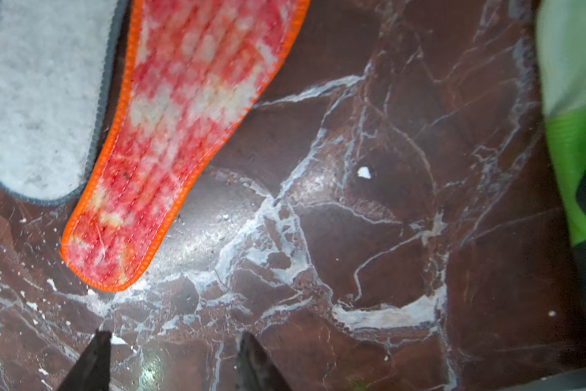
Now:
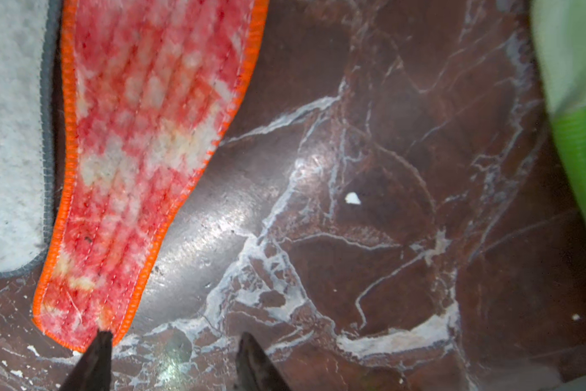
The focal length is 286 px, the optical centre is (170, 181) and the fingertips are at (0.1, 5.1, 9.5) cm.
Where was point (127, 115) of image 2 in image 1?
[180, 66]
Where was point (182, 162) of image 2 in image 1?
[220, 115]
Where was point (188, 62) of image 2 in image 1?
[240, 25]
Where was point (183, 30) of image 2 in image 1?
out of view
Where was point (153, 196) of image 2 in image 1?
[190, 143]
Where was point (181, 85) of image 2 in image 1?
[231, 45]
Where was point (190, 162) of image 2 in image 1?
[228, 115]
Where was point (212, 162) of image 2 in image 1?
[246, 118]
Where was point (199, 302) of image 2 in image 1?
[213, 255]
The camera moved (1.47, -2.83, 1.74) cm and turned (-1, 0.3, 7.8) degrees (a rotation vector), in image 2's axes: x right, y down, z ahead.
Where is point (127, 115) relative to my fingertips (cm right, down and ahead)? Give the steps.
Same point in image 1: (180, 66)
Lens distortion: small
Corrected for the turn = (180, 66) rotated by (1, -0.3, -7.8) degrees = (162, 60)
Parallax in y = 60 - 115 = -55 px
Pixels from centre = 60 - 181 = -121 px
Depth = (focal length · move down - pixels from centre · move ahead) / parallax = (286 · (-2.83) - (-121) · 1.74) / (-55) = (-809.38 - (-210.54)) / (-55) = -598.84 / (-55) = 10.9 cm
Right of the camera ≈ -1.6 cm
Down from the camera ≈ -2.3 cm
Offset = (right, down, depth) - fingertips = (-1.6, -2.3, 10.9) - (0.1, 5.1, 9.5) = (-1.7, -7.4, 1.4) cm
Between the fingers? no
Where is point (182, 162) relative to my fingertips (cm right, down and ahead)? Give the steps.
Same point in image 1: (220, 115)
Lens distortion: small
Corrected for the turn = (220, 115) rotated by (1, -0.3, -7.8) degrees = (209, 104)
Parallax in y = 104 - 162 = -58 px
Pixels from centre = 104 - 181 = -77 px
Depth = (focal length · move down - pixels from centre · move ahead) / parallax = (286 · (-2.83) - (-77) · 1.74) / (-58) = (-809.38 - (-133.98)) / (-58) = -675.4 / (-58) = 11.6 cm
Right of the camera = (x - centre x) · depth / focal length = (182 - 170) · 11.6 / 286 = 0.5 cm
Down from the camera = (y - centre y) · depth / focal length = (162 - 181) · 11.6 / 286 = -0.8 cm
Offset = (right, down, depth) - fingertips = (0.5, -0.8, 11.6) - (0.1, 5.1, 9.5) = (0.4, -5.9, 2.1) cm
Between the fingers? no
